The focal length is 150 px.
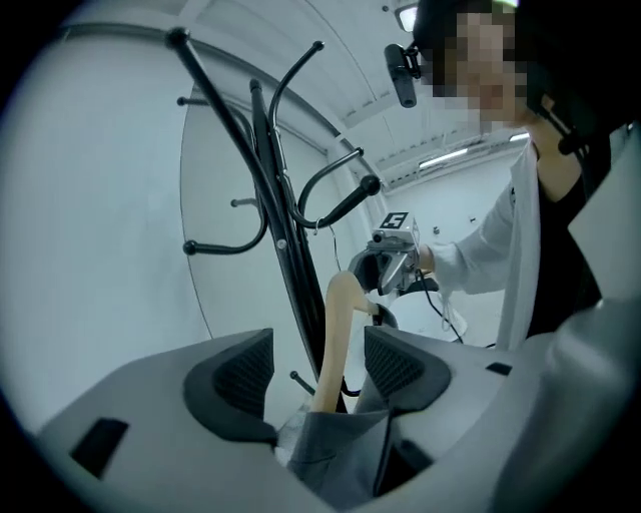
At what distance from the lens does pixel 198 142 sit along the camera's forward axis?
53.3 centimetres

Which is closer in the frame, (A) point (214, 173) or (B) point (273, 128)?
(B) point (273, 128)

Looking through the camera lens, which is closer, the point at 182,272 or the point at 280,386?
the point at 182,272

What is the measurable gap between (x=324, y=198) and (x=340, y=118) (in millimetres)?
1226

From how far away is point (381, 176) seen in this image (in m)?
3.19

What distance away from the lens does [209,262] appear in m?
0.52

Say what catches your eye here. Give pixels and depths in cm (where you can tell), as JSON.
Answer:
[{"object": "hanger", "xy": [342, 321]}, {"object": "coat rack", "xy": [281, 219], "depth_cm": 18.5}, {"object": "clothing", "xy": [335, 445]}]

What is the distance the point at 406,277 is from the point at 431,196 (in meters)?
4.66

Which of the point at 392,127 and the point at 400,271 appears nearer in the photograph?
the point at 400,271

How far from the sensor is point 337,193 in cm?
168.7

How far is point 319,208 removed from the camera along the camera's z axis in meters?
1.29

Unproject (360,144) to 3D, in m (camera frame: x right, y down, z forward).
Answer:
(0.620, -1.707, 1.983)

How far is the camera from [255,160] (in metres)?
0.15

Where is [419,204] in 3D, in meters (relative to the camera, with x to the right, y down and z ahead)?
(2.825, -1.443, 3.733)

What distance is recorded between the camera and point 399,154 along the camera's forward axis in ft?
8.61

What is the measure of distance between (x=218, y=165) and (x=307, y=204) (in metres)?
0.69

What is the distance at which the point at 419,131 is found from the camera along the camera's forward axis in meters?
1.92

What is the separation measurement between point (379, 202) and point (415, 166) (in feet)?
5.71
